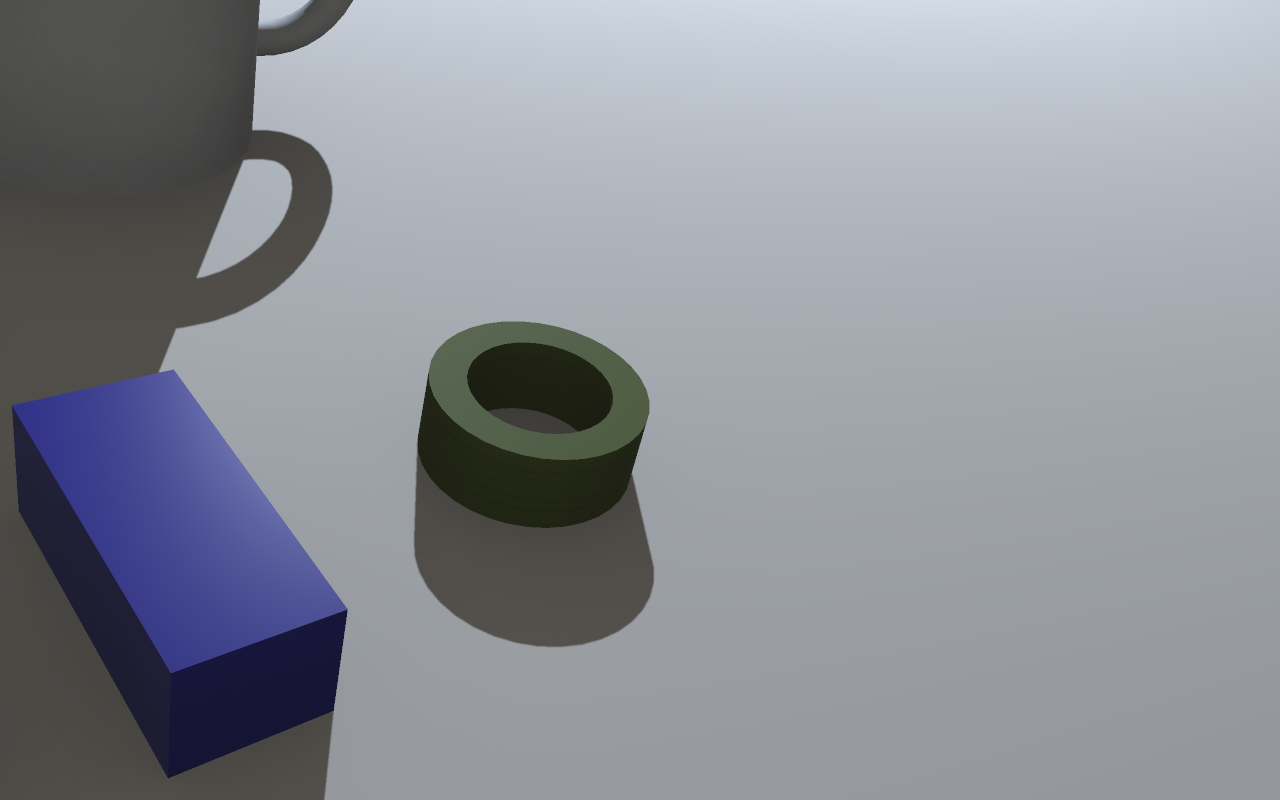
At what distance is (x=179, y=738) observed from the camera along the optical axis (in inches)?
8.33

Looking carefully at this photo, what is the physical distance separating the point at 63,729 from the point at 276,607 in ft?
0.135

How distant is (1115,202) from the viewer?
48.9 centimetres

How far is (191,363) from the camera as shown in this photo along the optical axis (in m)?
0.299

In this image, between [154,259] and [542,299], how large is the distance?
9.6 cm

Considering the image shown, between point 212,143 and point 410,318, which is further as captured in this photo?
point 212,143

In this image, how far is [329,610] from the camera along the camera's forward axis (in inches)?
8.57

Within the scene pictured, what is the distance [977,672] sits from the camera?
278 millimetres

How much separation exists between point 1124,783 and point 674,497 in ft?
0.357

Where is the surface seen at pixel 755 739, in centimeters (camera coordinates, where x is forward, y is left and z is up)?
(25.0, -2.2, -6.3)

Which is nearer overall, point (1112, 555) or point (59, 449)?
point (59, 449)

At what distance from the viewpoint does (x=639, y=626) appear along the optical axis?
0.266 metres

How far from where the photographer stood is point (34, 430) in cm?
23.5

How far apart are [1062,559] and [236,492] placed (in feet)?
0.619

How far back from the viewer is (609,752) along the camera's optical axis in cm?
24.0

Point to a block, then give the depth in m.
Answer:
(177, 568), 0.217 m

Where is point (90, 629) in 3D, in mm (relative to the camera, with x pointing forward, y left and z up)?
(232, 95, -40)

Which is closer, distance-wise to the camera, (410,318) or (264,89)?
(410,318)
